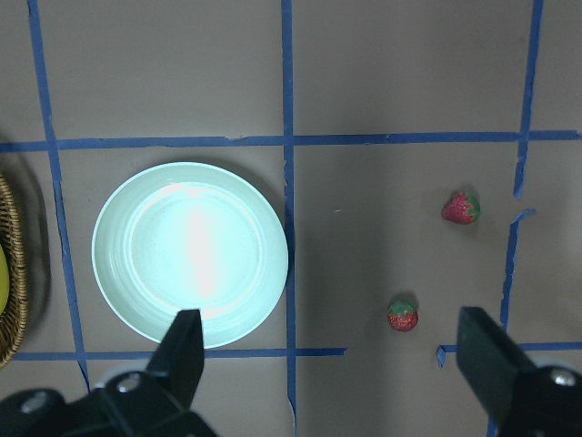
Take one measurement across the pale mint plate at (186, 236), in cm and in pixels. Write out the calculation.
Actual span: about 19.9 cm
Edge pixels: (92, 242), (288, 265)
Span in pixels = sqrt((288 - 92)^2 + (265 - 242)^2) = 197 px
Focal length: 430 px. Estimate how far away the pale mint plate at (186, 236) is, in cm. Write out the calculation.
Depth = focal length * actual span / span in pixels = 430 * 19.9 / 197 = 43.4 cm
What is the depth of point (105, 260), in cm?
43.6
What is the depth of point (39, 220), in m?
0.44
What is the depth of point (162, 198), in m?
0.43
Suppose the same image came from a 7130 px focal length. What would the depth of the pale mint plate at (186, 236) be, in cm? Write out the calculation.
Depth = focal length * actual span / span in pixels = 7130 * 19.9 / 197 = 720.2 cm
